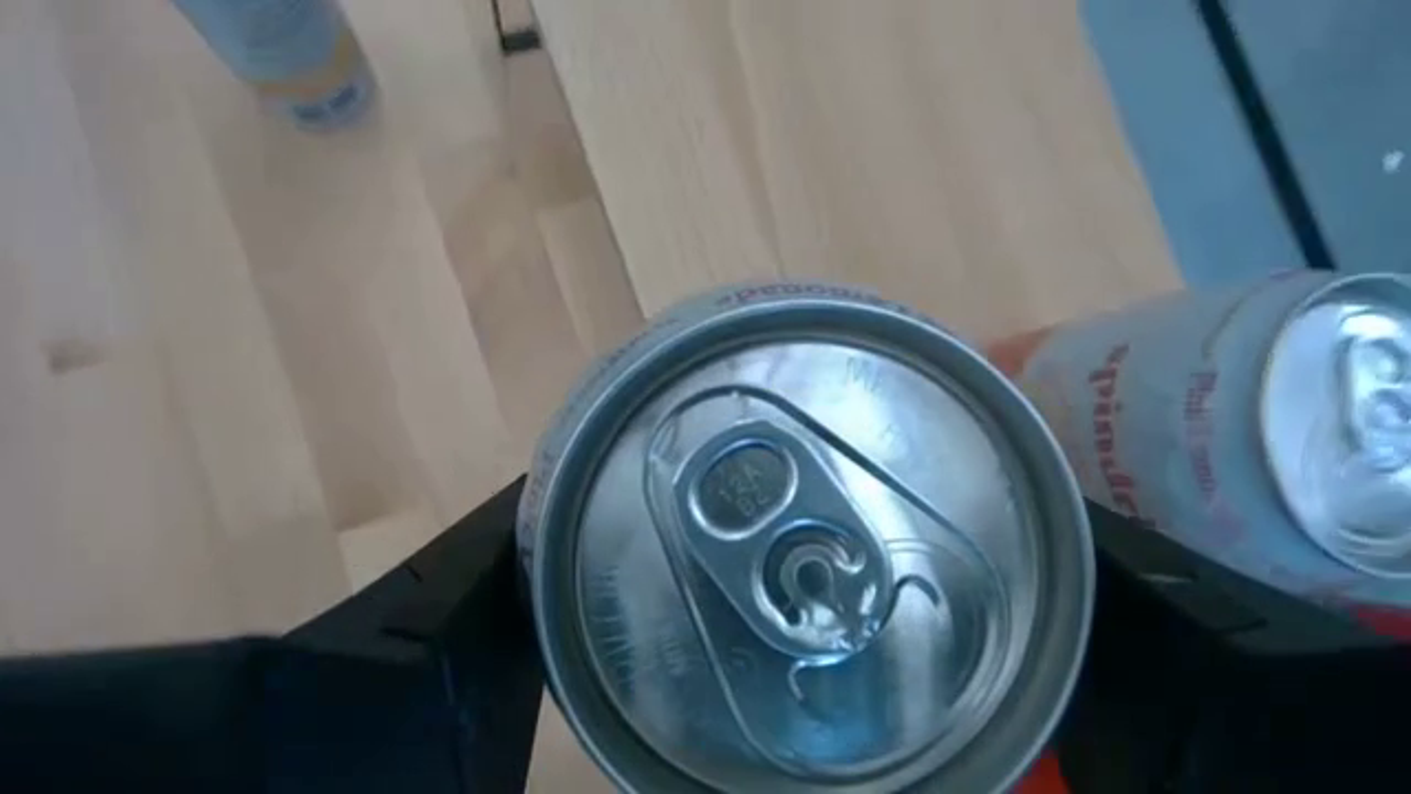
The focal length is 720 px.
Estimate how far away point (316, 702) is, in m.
0.046
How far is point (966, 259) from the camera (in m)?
0.250
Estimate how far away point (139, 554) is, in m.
0.329
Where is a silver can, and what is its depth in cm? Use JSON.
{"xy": [1222, 398], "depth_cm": 12.9}
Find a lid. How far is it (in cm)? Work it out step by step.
Position in the image: (1334, 406)
Endpoints: (1336, 281), (1336, 556)
Apparent size = 556 - 281 = 275 px
True size ≈ 5.0 cm
Depth = focal length × true size / apparent size = 720 × 5.0 / 275 = 13.1 cm
